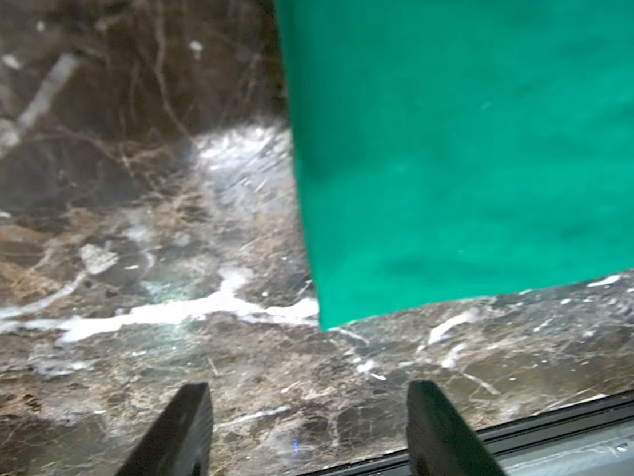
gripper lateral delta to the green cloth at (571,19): 5.8 cm to the right
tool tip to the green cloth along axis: 2.8 cm
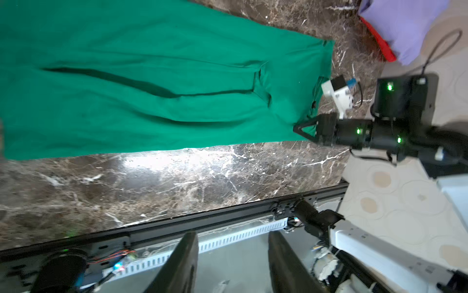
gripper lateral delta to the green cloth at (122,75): 16.9 cm to the left
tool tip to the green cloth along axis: 21.0 cm
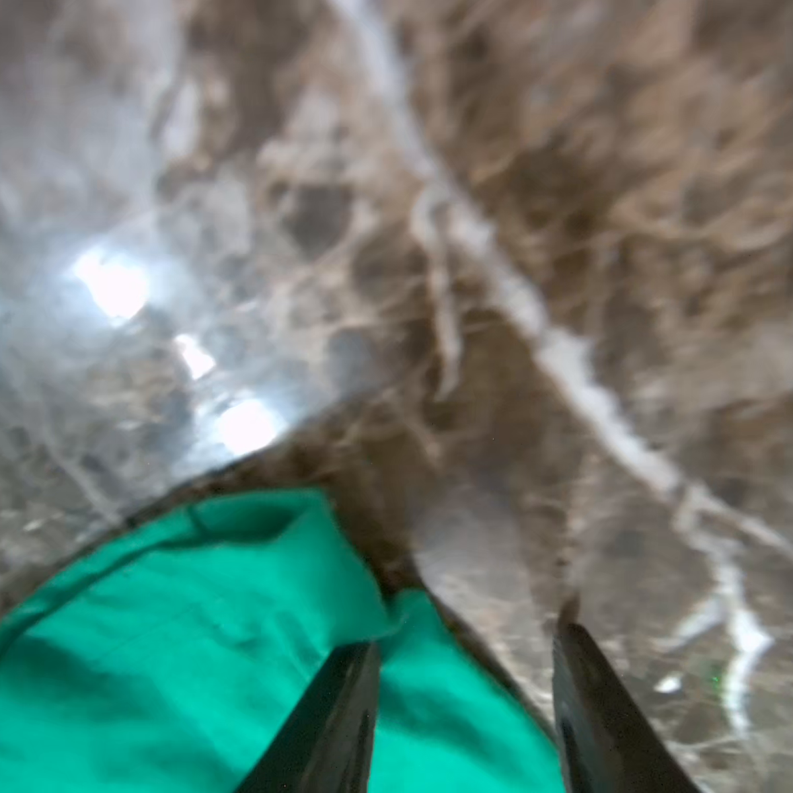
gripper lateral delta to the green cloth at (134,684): 7.2 cm to the left
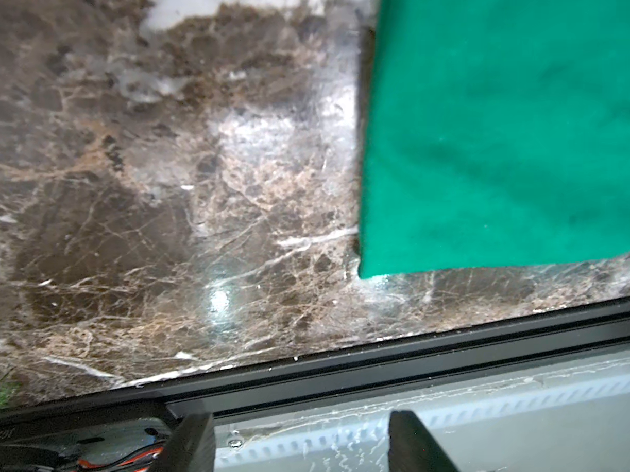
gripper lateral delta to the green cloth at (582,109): 9.1 cm to the right
